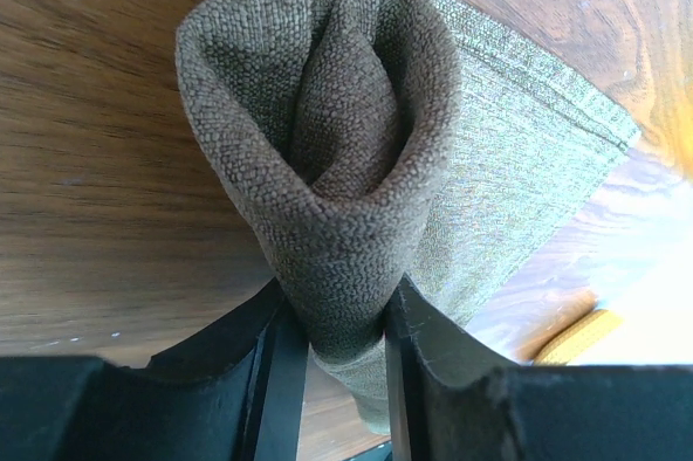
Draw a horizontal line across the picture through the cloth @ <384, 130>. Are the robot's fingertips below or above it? Below
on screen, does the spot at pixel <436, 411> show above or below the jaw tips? Below
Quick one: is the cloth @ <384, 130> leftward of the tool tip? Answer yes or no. No
